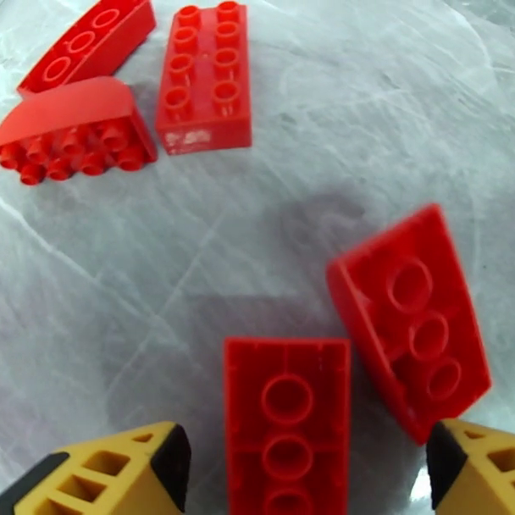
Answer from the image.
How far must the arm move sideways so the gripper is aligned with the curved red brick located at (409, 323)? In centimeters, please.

2.3 centimeters right.

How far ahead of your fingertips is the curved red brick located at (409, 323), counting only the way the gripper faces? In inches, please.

0.6 inches.

